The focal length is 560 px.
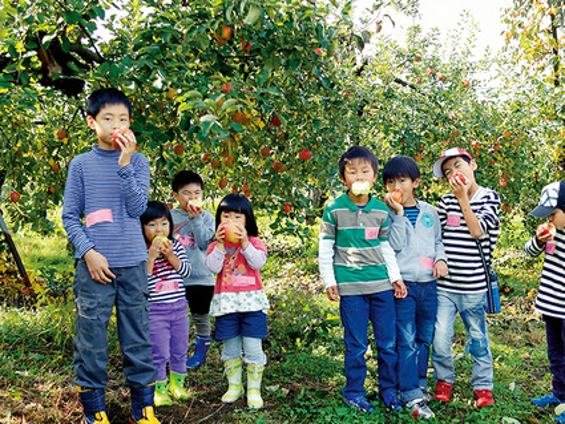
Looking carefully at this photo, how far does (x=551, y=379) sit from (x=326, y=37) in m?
2.79

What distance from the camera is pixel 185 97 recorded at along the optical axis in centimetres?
259

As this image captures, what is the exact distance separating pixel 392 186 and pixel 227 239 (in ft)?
3.36

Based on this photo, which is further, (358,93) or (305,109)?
(358,93)

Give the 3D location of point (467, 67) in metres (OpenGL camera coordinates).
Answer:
(2.30, 1.80, -6.83)

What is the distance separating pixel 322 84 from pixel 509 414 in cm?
221

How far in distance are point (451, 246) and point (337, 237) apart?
714 millimetres

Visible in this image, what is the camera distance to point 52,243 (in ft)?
29.9

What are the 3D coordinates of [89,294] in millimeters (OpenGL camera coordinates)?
(-910, -391, -2723)

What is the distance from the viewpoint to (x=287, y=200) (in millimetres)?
3966

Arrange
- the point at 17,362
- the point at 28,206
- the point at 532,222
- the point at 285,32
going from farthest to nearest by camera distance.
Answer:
the point at 532,222
the point at 28,206
the point at 17,362
the point at 285,32

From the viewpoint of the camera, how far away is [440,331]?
328 cm

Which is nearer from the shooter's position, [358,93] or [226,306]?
[226,306]

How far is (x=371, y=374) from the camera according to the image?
3.73 meters

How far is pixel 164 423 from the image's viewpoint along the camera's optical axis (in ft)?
9.84

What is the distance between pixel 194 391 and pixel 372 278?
1.30 m

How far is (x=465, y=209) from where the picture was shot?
3.13 meters

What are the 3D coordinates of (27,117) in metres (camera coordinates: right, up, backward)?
(-1.99, 0.74, -4.52)

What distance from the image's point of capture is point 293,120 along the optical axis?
3920 mm

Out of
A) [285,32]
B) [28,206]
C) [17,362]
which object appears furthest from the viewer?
[28,206]

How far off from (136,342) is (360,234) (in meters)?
1.33

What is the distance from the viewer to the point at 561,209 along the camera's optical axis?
308cm

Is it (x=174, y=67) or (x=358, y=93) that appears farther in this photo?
(x=358, y=93)
